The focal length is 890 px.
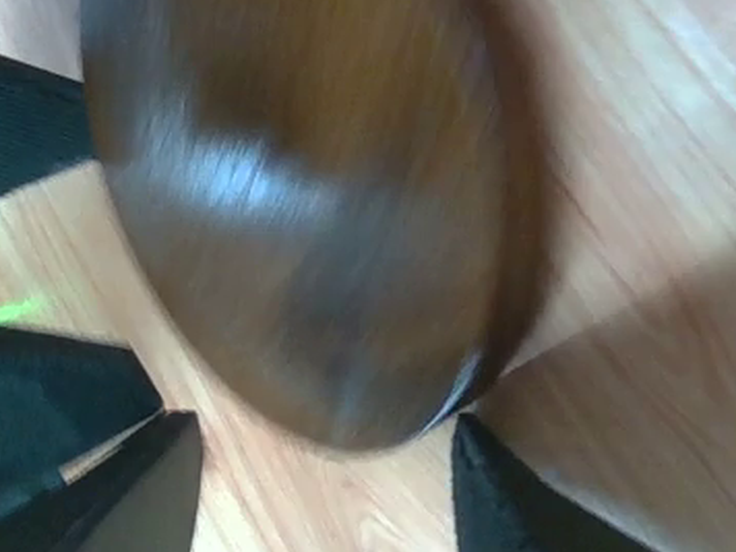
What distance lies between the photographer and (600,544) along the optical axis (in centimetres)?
8.6

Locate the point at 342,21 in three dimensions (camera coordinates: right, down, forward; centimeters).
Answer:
(-0.4, -3.8, 13.5)

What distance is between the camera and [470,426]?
0.131 meters

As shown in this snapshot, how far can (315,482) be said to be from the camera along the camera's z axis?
19.2 centimetres

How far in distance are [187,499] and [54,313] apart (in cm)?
15.5

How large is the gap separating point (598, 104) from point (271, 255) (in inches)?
2.61

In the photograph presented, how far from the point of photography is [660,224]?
0.367 feet

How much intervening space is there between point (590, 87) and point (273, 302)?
71 millimetres

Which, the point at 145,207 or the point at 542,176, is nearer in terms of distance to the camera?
the point at 542,176

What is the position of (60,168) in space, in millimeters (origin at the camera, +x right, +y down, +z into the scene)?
(-68, -23, 195)

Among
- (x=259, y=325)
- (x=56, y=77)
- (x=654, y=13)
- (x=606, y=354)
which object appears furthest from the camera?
(x=56, y=77)

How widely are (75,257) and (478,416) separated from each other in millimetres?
143

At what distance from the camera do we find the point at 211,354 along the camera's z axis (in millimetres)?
183

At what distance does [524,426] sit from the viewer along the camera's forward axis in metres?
0.140

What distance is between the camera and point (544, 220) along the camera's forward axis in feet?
0.410

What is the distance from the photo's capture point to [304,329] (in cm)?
15.7

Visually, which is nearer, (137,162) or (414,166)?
(414,166)

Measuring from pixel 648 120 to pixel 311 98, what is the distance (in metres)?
0.055

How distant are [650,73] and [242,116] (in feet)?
0.237

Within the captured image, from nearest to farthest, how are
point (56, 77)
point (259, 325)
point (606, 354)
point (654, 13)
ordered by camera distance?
point (654, 13)
point (606, 354)
point (259, 325)
point (56, 77)

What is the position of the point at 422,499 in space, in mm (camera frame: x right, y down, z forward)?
(10, 42, 166)

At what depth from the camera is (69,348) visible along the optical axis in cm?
11.7

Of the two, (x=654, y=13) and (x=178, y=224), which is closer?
(x=654, y=13)
